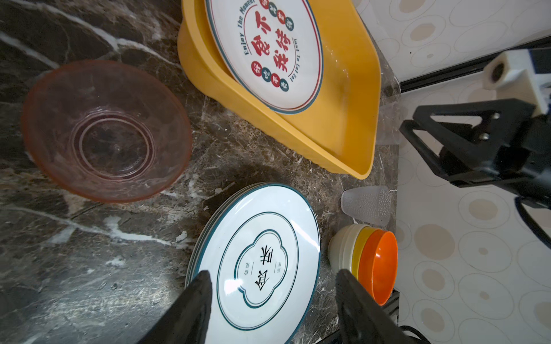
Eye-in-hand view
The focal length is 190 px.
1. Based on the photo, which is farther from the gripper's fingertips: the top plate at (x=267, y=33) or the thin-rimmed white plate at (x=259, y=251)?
the top plate
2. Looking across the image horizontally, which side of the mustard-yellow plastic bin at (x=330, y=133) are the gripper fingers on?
left
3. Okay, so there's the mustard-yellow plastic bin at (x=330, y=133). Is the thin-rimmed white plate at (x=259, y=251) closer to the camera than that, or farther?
closer
